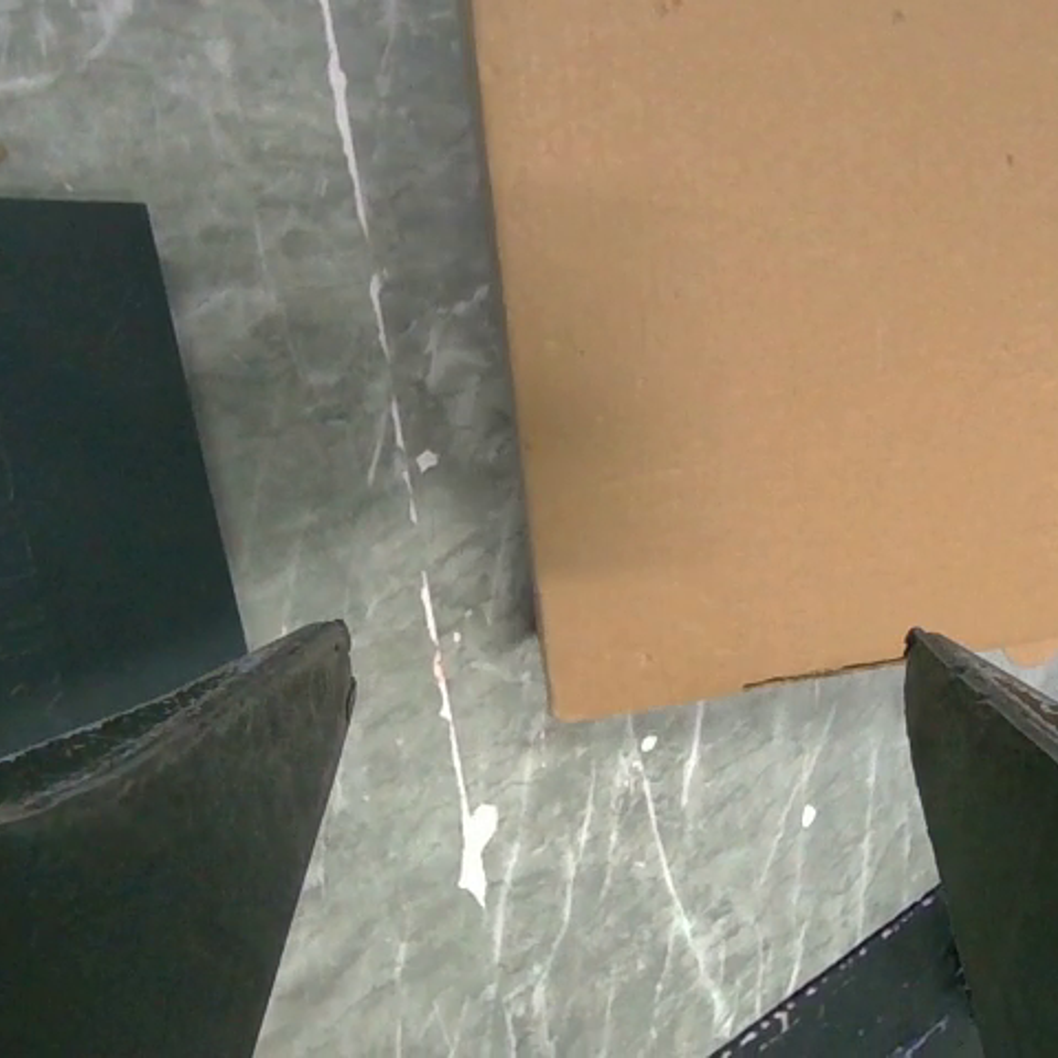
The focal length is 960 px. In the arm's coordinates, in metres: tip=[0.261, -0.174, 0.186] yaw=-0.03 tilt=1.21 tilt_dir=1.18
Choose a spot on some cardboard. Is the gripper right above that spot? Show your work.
Cardboard: at (832, 347)
Spot straight below the gripper: (231, 670)
Offset right in the image ≈ 0.107 m
Offset up in the image ≈ 0.090 m
Image right, in the arm's axes = (cos(yaw), sin(yaw)) = (cos(-0.03), sin(-0.03)) = (1.000, -0.030)
Image up, in the arm's axes = (-sin(yaw), cos(yaw)) = (0.030, 1.000)
Move = offset right * image right + offset up * image up = 0.107 * (1.000, -0.030) + 0.090 * (0.030, 1.000) = (0.110, 0.087) m
Goal = tip + move = (0.261, -0.174) + (0.110, 0.087) = (0.371, -0.087) m
Distance to move = sqrt(0.110^2 + 0.087^2) = 0.140 m
Lined up (within 0.02 m)? 0.140 >= 0.02, so no
